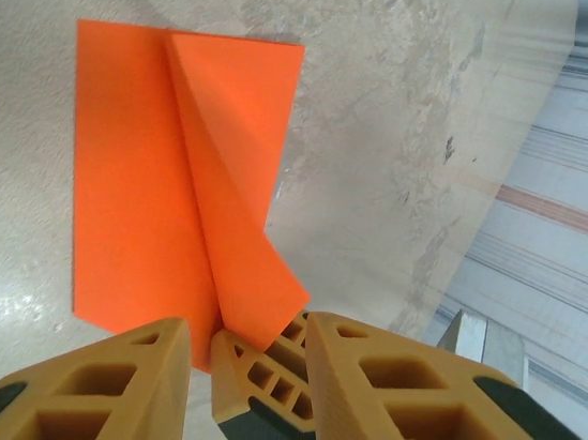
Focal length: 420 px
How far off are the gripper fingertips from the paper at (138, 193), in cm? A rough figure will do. 7 centimeters.
